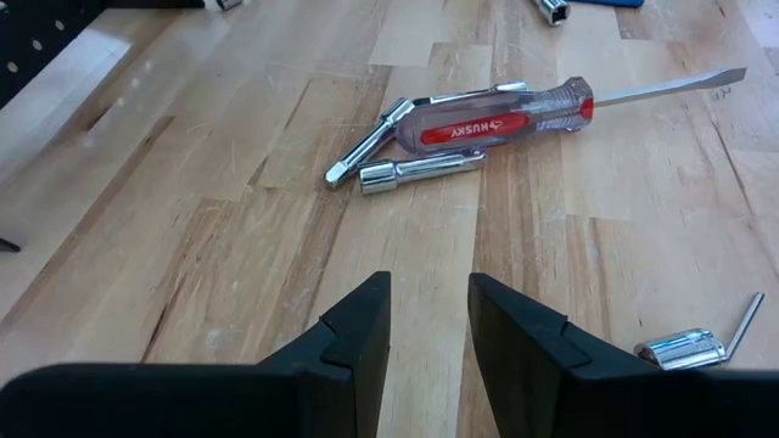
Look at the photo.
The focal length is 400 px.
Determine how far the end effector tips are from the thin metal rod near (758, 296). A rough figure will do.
approximately 0.16m
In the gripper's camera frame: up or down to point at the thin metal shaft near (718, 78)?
up
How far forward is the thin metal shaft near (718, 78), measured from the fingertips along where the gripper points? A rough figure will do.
approximately 0.16m
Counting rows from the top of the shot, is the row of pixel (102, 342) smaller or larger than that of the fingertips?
larger
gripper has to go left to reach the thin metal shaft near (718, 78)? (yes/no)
no
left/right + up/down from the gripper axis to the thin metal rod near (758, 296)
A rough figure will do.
0.15m right, then 0.03m down
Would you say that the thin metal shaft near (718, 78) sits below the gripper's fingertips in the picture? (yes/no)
no
